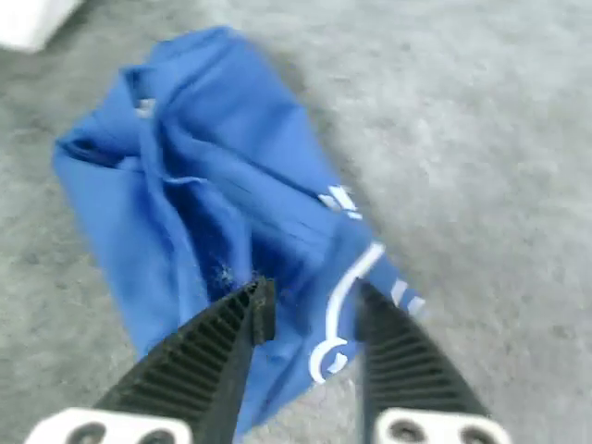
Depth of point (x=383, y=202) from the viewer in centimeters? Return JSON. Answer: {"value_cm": 22.0}
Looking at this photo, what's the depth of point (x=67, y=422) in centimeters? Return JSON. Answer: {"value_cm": 7.0}
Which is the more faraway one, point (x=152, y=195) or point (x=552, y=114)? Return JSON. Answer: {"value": "point (x=552, y=114)"}
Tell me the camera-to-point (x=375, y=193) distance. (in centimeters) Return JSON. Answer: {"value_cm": 21.8}
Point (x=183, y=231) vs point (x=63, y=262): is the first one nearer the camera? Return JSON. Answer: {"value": true}
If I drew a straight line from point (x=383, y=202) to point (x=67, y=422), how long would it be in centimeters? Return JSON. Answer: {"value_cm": 17.6}
